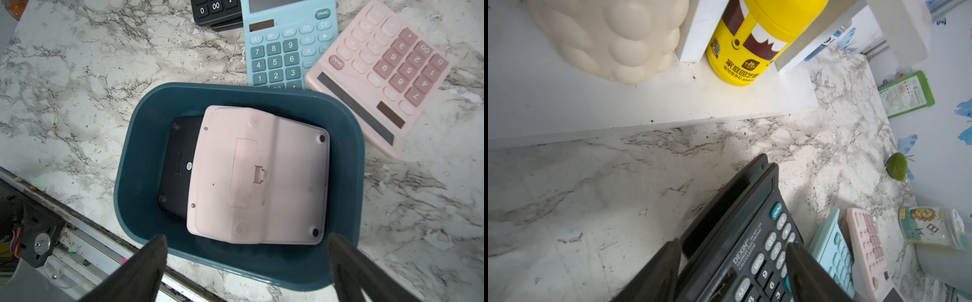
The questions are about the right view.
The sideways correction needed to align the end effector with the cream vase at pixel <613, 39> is 7.3 cm left.
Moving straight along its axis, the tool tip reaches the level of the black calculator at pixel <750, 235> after 3.3 cm.
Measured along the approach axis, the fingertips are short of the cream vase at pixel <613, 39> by 6.1 cm.
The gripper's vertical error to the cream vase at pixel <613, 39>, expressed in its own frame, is 10.0 cm up.
